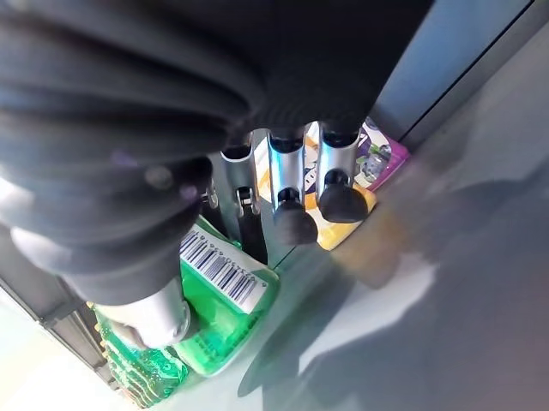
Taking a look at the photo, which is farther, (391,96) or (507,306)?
(391,96)

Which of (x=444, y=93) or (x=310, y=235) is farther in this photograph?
(x=444, y=93)

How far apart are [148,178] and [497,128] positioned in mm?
175

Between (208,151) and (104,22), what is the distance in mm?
34

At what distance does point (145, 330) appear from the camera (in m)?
0.106

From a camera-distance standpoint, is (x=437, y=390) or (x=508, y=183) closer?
(x=437, y=390)

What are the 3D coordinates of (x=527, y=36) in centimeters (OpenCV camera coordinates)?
(18.9, -12.9, 18.4)

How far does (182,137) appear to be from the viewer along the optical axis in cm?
6.1

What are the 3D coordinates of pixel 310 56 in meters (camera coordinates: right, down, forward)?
(0.011, -0.037, 0.061)

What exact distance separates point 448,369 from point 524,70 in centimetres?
20.8

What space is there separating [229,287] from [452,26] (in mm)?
259

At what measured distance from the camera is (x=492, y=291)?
2.69 inches

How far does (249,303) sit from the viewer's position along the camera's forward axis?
0.431ft

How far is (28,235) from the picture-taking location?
0.065 metres

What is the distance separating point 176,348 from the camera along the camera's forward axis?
13.5 centimetres

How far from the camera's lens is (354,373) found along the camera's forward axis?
85 millimetres

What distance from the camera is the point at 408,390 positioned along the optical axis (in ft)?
0.213

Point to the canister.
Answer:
(225, 312)
